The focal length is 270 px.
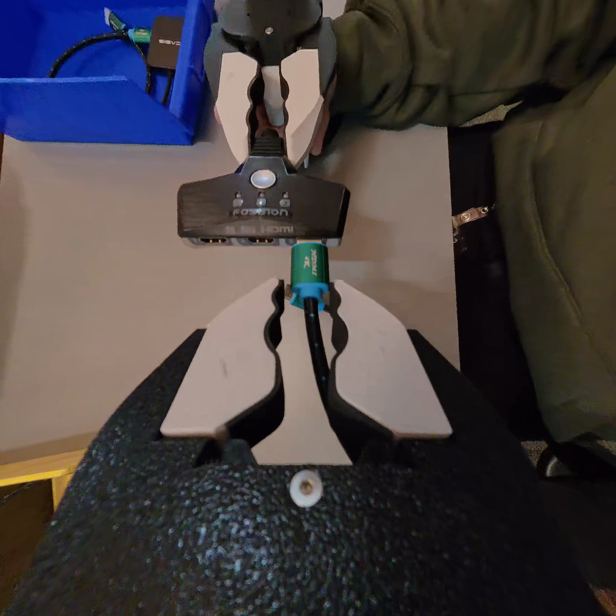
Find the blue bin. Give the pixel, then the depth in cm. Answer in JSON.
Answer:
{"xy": [93, 107], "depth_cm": 26.8}

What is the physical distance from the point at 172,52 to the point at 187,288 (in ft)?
0.926

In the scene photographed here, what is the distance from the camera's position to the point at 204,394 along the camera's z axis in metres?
0.071

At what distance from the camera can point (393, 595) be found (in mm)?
38

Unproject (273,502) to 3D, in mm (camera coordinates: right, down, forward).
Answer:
(-6, 34, 48)

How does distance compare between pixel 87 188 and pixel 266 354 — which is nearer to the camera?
pixel 266 354

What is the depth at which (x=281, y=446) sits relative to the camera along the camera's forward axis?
0.930 ft

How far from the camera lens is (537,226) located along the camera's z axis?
225mm

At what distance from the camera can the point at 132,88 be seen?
0.761 ft

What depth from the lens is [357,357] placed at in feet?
0.271

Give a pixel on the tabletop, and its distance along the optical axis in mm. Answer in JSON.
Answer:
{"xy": [76, 262], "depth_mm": 338}

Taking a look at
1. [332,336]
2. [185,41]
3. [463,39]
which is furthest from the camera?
[185,41]

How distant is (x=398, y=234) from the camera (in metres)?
0.281

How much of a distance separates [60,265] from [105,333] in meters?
0.112

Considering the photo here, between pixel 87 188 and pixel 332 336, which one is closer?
pixel 332 336

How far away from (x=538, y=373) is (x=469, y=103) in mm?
272

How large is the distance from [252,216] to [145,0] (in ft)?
1.416

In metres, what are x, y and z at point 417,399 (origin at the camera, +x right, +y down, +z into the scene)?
(0.029, 0.024, 0.070)

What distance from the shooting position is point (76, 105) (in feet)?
0.876
